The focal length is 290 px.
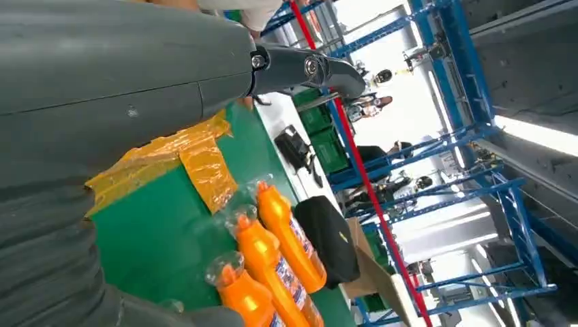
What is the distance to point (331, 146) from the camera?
297.1 centimetres

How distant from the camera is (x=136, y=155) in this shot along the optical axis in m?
0.40
